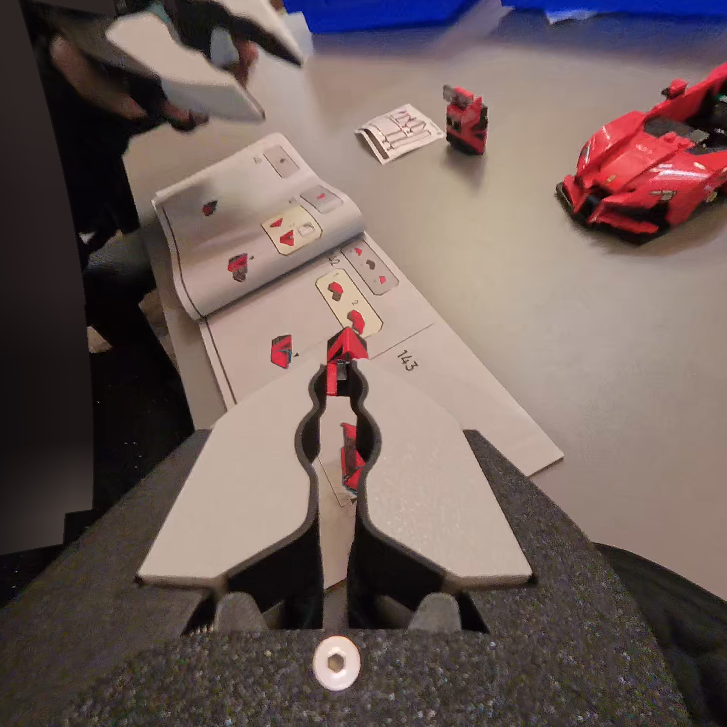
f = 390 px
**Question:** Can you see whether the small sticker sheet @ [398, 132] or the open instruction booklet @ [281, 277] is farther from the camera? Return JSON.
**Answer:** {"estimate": "small sticker sheet"}

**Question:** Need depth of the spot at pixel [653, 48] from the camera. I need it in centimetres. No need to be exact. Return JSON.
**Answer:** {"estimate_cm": 31}

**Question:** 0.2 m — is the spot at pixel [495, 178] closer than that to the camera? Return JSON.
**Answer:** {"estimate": false}

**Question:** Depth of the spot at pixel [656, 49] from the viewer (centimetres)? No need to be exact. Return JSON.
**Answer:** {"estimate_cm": 31}

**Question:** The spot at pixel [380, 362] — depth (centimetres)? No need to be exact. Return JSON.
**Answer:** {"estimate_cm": 21}

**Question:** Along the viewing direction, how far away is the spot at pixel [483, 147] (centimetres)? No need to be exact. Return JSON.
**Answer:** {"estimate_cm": 29}

